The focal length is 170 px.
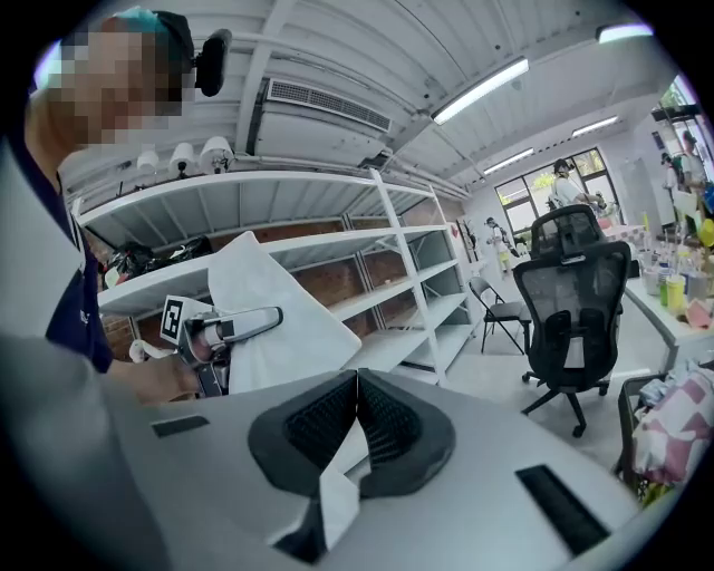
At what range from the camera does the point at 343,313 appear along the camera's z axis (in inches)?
33.78

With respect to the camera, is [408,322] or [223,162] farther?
[408,322]

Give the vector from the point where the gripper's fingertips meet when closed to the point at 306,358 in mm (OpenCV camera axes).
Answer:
(-54, 31, 75)

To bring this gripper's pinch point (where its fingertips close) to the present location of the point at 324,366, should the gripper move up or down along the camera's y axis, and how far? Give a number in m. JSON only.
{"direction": "down", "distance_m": 0.038}

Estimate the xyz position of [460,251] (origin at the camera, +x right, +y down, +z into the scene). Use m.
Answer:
(1.300, -0.445, 1.950)

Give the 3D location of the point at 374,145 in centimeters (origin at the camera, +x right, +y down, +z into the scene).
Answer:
(17.3, -156.6, 155.3)

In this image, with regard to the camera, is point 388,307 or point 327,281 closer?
point 327,281

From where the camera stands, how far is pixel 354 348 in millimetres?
178

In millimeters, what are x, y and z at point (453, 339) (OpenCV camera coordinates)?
(1051, 594, 1684)

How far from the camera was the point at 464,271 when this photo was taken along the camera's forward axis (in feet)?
6.183

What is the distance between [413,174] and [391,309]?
2165 millimetres

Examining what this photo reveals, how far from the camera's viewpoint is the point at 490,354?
4.594ft

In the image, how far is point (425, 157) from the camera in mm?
2471

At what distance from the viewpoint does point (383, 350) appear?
1188 mm

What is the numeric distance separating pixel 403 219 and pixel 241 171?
6.594ft

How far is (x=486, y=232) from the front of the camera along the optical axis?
13.667 feet

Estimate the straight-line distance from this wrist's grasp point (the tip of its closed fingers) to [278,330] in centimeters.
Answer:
11.9

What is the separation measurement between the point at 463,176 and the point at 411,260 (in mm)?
4122

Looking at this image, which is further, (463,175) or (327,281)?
(463,175)

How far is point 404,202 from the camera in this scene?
1805 mm

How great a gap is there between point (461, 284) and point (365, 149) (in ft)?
6.413

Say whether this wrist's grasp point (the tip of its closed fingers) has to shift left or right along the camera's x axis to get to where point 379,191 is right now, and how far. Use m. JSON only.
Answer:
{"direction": "right", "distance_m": 0.172}

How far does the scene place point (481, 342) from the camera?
165.4cm

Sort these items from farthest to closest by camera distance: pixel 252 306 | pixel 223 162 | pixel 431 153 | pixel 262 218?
pixel 431 153, pixel 262 218, pixel 223 162, pixel 252 306

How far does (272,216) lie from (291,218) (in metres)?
0.175

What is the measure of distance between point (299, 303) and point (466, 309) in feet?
7.137

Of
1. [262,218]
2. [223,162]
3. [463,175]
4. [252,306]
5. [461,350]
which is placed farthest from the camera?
[463,175]
